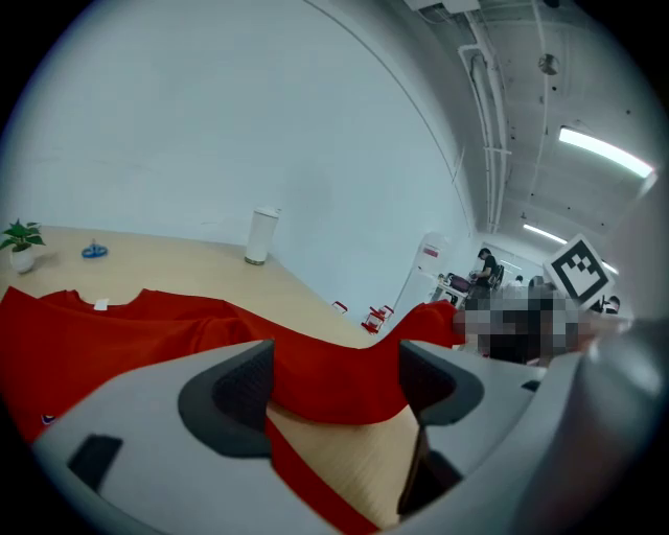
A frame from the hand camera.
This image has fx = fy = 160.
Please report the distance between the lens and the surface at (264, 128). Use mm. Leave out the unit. 487
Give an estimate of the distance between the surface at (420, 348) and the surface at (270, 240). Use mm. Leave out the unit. 505
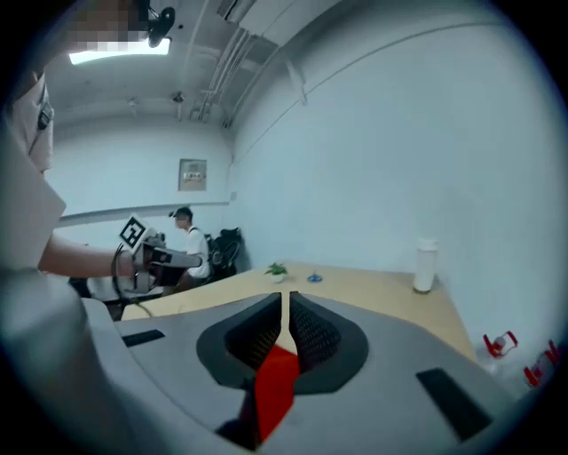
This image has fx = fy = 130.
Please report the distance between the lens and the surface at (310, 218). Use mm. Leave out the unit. 1021
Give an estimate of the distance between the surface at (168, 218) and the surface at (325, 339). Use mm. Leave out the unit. 2470
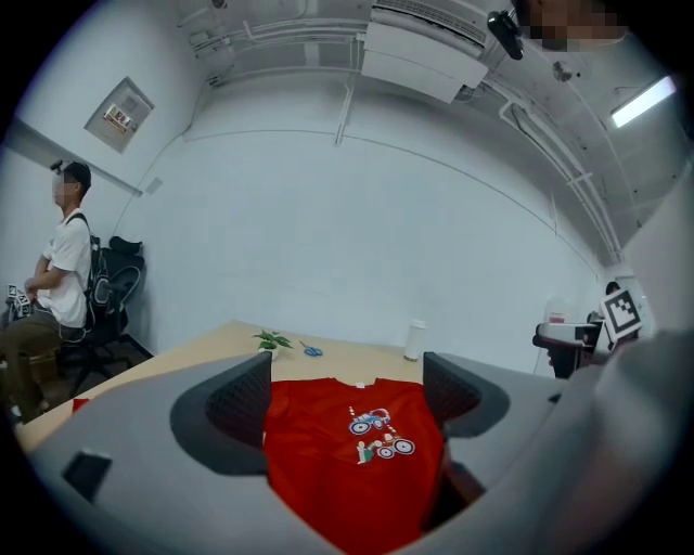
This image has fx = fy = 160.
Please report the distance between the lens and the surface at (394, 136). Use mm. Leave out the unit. 1052
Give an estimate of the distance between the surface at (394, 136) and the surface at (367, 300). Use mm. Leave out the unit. 1299
